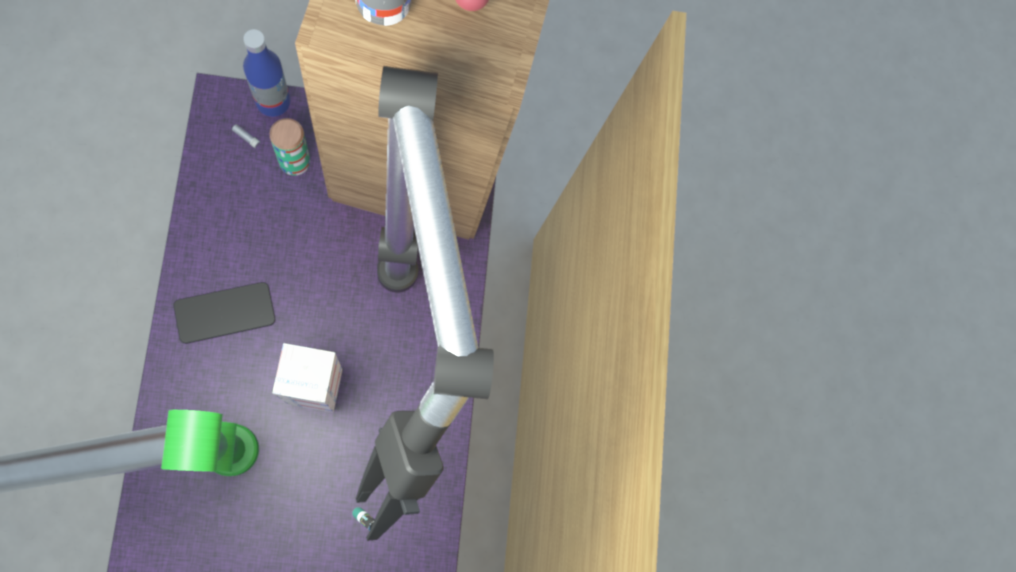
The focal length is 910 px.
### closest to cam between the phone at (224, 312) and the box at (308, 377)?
The box.

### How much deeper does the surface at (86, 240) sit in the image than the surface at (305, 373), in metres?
1.02 m.

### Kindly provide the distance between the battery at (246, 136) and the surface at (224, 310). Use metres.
0.30 m.

